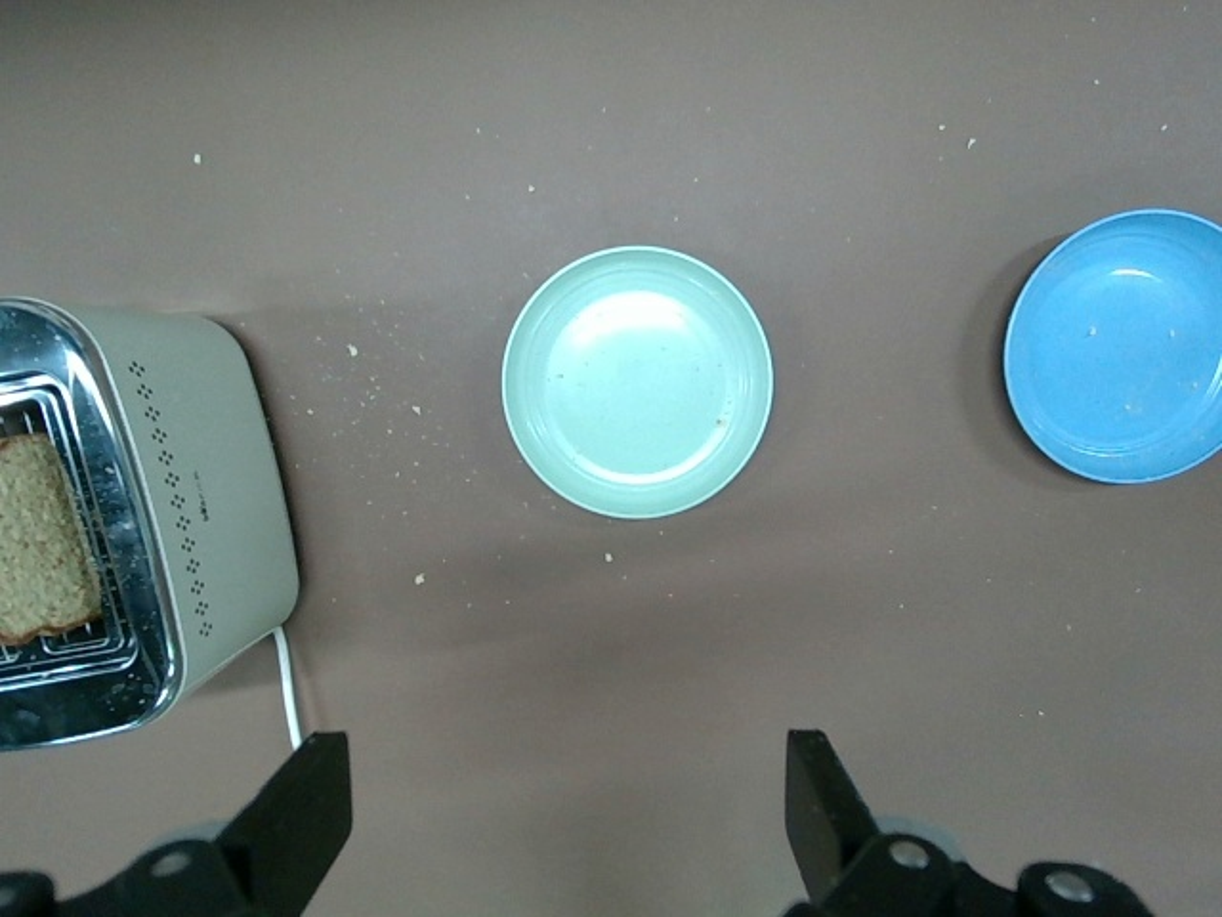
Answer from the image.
1. how wide would u say the plate near <638, 362> is
Round it.
It's about 0.20 m across.
2. For the plate near <638, 362> and the browned bread slice near <48, 577>, which is farther from the camera?
That would be the plate.
